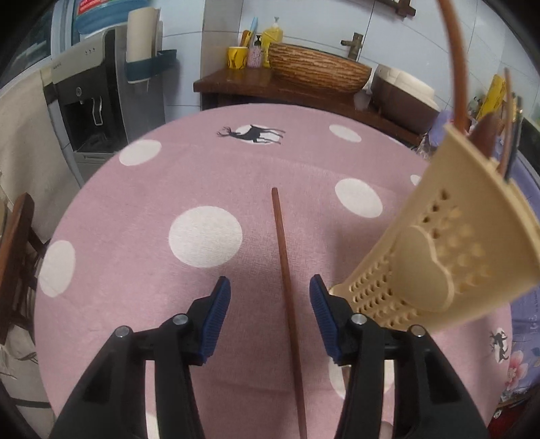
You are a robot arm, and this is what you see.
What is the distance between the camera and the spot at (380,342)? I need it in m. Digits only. 0.06
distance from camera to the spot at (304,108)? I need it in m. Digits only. 0.42
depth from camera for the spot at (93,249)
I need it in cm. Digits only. 15
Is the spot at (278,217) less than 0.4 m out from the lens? yes
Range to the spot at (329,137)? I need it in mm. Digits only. 347
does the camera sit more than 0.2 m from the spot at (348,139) yes
